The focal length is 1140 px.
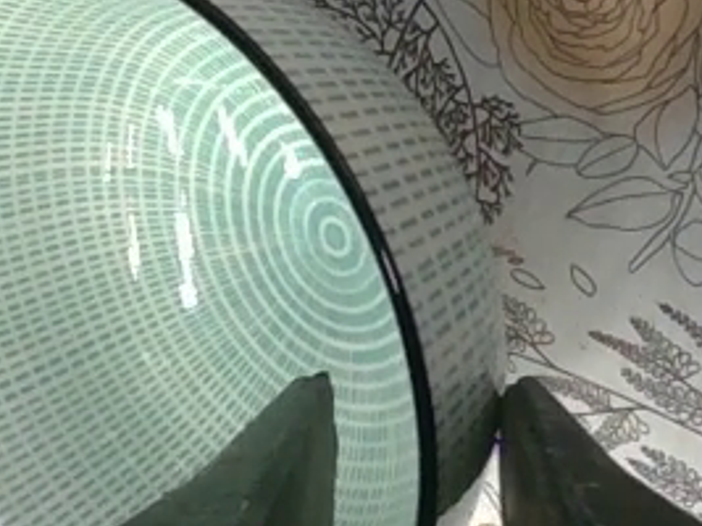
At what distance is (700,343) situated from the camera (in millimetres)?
166

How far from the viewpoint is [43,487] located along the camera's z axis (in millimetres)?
201

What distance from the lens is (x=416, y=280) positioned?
0.128 metres

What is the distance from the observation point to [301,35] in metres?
0.138

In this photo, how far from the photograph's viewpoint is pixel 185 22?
0.577ft

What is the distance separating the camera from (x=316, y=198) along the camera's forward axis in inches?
7.37

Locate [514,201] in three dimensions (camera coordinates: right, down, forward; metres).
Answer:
(0.026, -0.010, 0.180)

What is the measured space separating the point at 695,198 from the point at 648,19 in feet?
0.086

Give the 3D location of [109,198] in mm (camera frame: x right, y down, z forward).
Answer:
(-41, -11, 198)

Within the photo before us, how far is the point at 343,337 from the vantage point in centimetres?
19.0

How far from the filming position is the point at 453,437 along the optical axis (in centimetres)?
13.0

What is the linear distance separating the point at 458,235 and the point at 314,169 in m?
0.052

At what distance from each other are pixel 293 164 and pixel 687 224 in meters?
0.065

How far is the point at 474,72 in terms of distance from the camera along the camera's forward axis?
0.176 m

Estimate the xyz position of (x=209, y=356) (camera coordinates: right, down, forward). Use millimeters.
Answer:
(-25, 17, 206)
